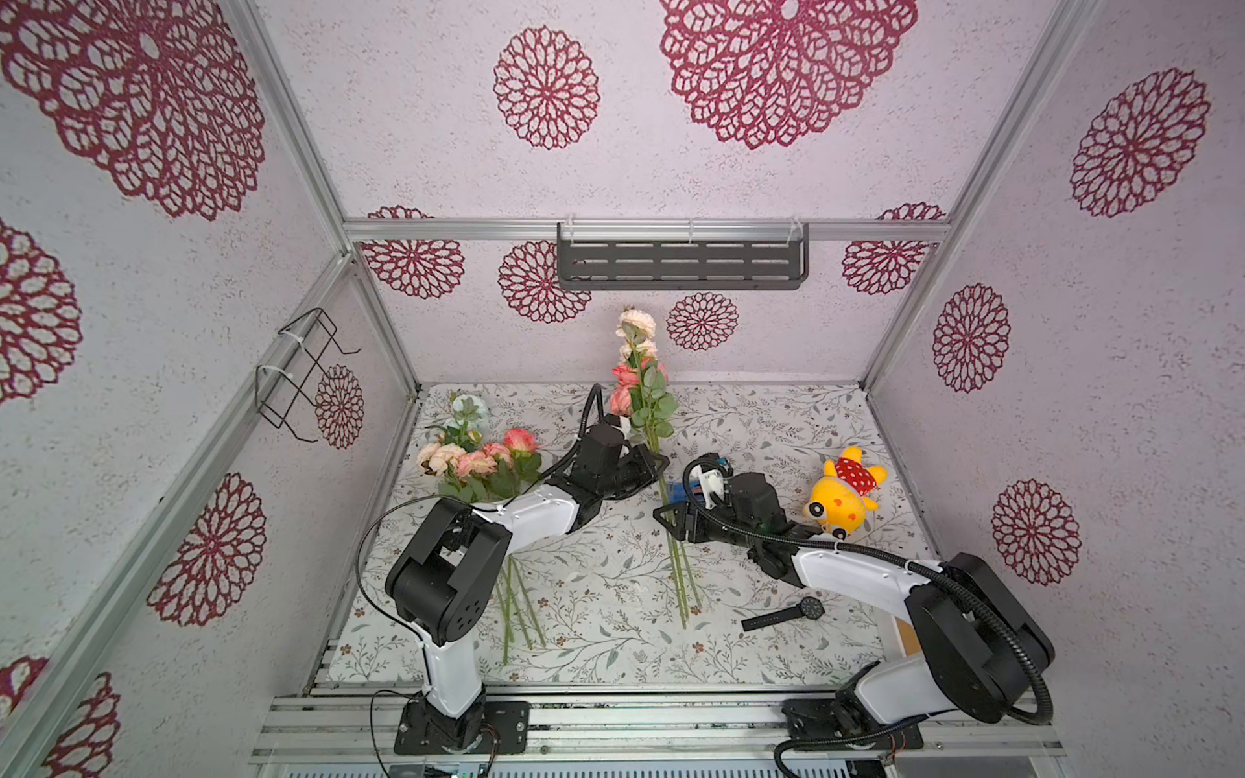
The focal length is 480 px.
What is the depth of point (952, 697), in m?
0.473
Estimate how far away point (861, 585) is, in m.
0.552
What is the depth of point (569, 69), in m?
0.762
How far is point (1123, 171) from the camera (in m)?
0.648
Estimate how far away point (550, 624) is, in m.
0.861
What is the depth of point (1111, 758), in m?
0.673
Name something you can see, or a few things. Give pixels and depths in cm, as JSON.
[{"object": "yellow plush toy", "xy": [840, 501], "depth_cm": 93.3}, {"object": "black wristwatch", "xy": [811, 607], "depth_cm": 87.3}]
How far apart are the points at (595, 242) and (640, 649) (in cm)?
76.0
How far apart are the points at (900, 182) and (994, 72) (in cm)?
18.5
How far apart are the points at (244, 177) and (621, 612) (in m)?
0.917
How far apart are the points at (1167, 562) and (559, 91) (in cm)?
107.6
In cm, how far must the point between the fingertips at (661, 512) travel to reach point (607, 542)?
15.7
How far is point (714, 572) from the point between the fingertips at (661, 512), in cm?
17.0
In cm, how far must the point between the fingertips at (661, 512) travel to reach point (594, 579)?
18.9
